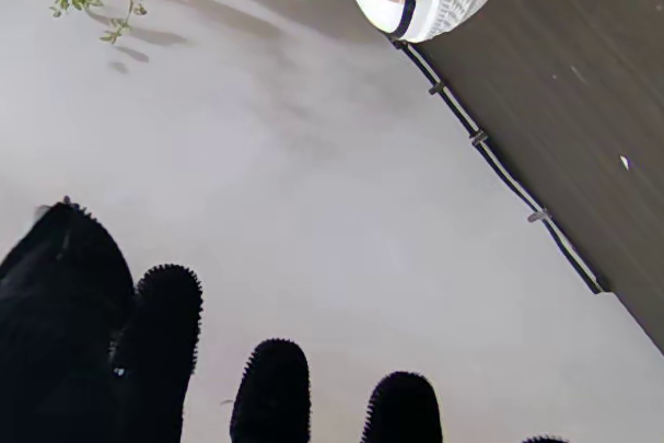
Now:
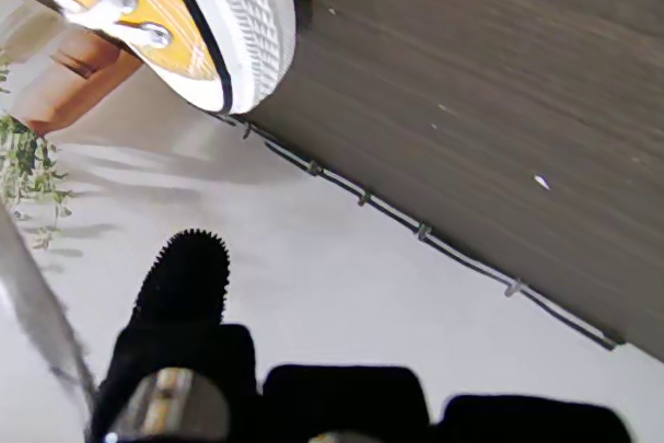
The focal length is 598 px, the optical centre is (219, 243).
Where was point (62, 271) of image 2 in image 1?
[125, 73]
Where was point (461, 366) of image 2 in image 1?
[458, 265]
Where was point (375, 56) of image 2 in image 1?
[532, 2]
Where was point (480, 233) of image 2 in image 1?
[530, 163]
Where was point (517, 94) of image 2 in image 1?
[649, 100]
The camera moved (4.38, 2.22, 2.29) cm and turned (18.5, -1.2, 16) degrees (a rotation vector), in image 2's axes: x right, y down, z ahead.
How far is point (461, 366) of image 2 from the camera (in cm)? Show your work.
In image 1: (458, 265)
Lens distortion: small
Without the rotation = (458, 265) rotated by (-18.5, 1.2, -16) degrees = (509, 391)
Shift in x = 509 - 461 = 48 px
Pixels from centre = 509 - 219 = 290 px
Depth = (focal length · move right - pixels from centre · move ahead) / shift = (598 · 4.38 - 290 · 2.29) / 48 = (2619.24 - 664.1) / 48 = 1955.14 / 48 = 40.7 cm
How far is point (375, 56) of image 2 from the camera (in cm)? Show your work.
In image 1: (532, 2)
Lens distortion: small
Without the rotation = (532, 2) rotated by (-18.5, 1.2, -16) degrees = (472, 133)
Shift in x = 472 - 375 = 97 px
Pixels from centre = 472 - 219 = 253 px
Depth = (focal length · move right - pixels from centre · move ahead) / shift = (598 · 4.38 - 253 · 2.29) / 97 = (2619.24 - 579.37) / 97 = 2039.87 / 97 = 21.0 cm
